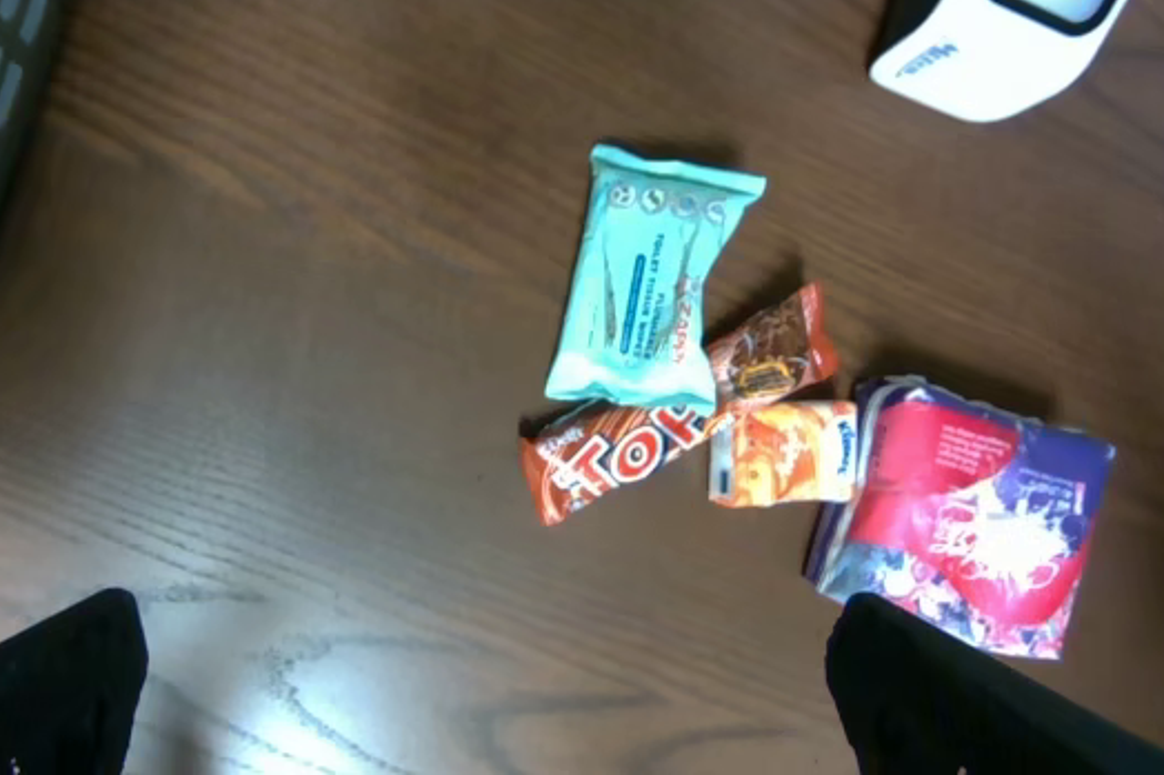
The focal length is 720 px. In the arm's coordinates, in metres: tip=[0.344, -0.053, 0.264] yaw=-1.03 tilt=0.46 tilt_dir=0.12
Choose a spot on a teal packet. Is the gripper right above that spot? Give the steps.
Teal packet: at (667, 205)
Spot straight below the gripper: (373, 422)
Gap right in the picture ~ 0.138 m
Gap up in the picture ~ 0.107 m
Picture right, in the arm's axes = (cos(yaw), sin(yaw)) = (cos(-1.03), sin(-1.03)) = (0.515, -0.857)
Picture up, in the arm's axes = (-sin(yaw), cos(yaw)) = (0.857, 0.515)
Move = gap right * picture right + gap up * picture up = 0.138 * (0.515, -0.857) + 0.107 * (0.857, 0.515) = (0.163, -0.063) m
New position = tip + move = (0.344, -0.053) + (0.163, -0.063) = (0.507, -0.116) m
Length of the move = sqrt(0.163**2 + (-0.063)**2) = 0.175 m
Lined up (within 0.02 m)? 0.175 >= 0.02, so no
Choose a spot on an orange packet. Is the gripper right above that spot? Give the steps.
Orange packet: at (598, 451)
Spot straight below the gripper: (373, 422)
Gap right in the picture ~ 0.110 m
Gap up in the picture ~ -0.013 m
Picture right, in the arm's axes = (cos(yaw), sin(yaw)) = (cos(-1.03), sin(-1.03)) = (0.515, -0.857)
Picture up, in the arm's axes = (-sin(yaw), cos(yaw)) = (0.857, 0.515)
Move = gap right * picture right + gap up * picture up = 0.110 * (0.515, -0.857) + (-0.013) * (0.857, 0.515) = (0.046, -0.101) m
New position = tip + move = (0.344, -0.053) + (0.046, -0.101) = (0.390, -0.154) m
Length of the move = sqrt(0.046**2 + (-0.101)**2) = 0.111 m
Lined up (within 0.02 m)? 0.111 >= 0.02, so no
